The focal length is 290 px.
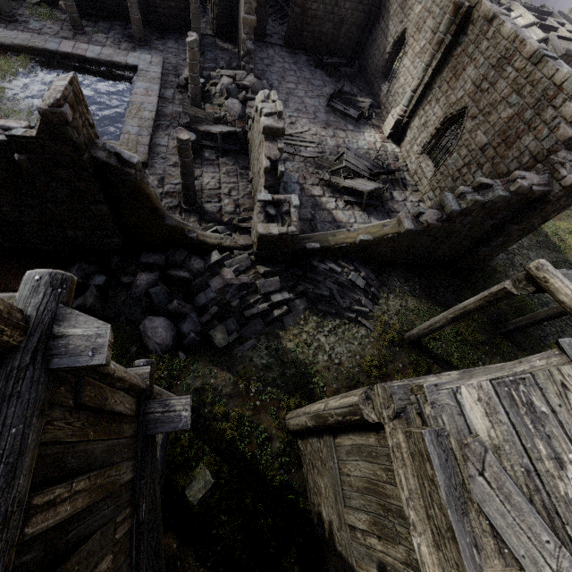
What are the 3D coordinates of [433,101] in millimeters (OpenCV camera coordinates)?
(7843, -9786, 15164)

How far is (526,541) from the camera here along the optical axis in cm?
285

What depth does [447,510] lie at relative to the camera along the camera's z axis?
3182 mm

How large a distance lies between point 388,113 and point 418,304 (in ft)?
46.7

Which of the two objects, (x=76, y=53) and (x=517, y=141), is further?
(x=76, y=53)

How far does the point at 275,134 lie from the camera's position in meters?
9.93

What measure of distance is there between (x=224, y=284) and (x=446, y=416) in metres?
7.59

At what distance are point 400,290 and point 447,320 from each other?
3.61 metres

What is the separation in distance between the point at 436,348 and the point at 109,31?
26337mm

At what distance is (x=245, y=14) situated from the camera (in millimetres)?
15875

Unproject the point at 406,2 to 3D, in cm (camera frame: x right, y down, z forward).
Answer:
(720, -1701, 1714)

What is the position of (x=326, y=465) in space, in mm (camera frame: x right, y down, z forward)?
(893, 3933, 6277)

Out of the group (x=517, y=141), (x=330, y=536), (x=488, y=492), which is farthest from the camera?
(x=517, y=141)

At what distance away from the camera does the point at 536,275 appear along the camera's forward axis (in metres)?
6.39

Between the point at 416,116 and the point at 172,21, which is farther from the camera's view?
the point at 172,21

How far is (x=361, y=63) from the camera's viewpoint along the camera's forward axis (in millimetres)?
22391

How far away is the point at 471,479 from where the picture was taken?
3.15m

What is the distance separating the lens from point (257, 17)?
65.6ft

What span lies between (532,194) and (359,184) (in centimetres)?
680

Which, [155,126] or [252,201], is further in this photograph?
[155,126]

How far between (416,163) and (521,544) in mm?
17410

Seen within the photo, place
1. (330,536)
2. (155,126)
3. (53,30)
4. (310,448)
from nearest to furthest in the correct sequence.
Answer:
(330,536) < (310,448) < (155,126) < (53,30)

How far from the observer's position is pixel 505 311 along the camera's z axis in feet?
43.2
